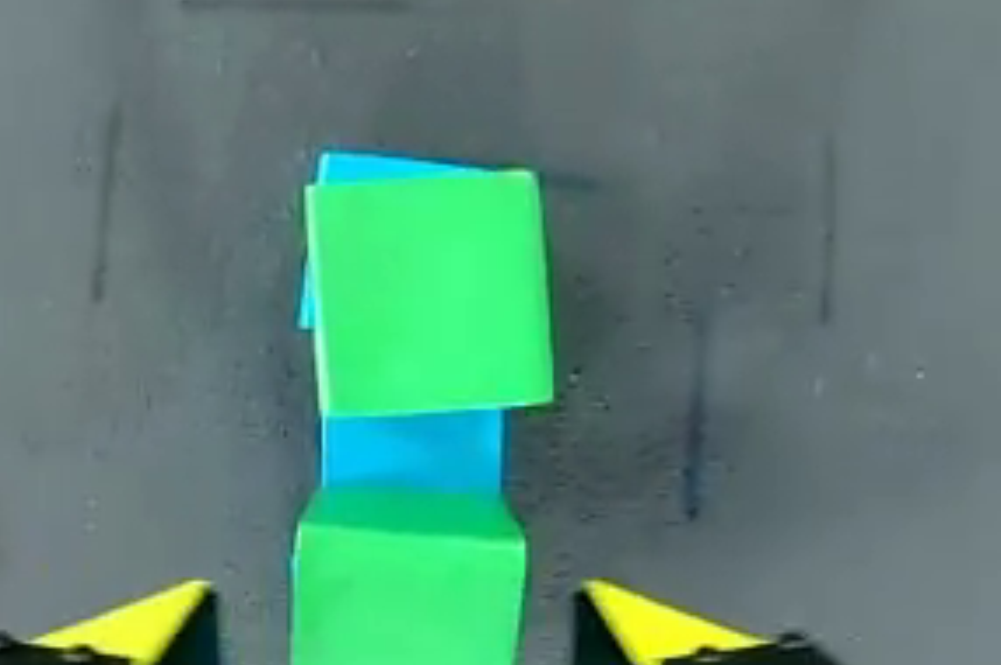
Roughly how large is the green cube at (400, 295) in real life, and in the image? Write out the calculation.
Actual span ~ 2.9 cm
Edges: (315, 301), (549, 287)
Apparent span = sqrt((549 - 315)**2 + (301 - 287)**2) = 234 px
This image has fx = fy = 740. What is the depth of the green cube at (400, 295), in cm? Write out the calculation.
Depth = focal length * actual span / apparent span = 740 * 2.9 / 234 = 9.2 cm
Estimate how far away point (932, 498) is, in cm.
14.6
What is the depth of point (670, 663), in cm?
7.3
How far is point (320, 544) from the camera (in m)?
0.091
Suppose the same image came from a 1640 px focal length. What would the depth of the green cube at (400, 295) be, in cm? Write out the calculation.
Depth = focal length * actual span / apparent span = 1640 * 2.9 / 234 = 20.3 cm
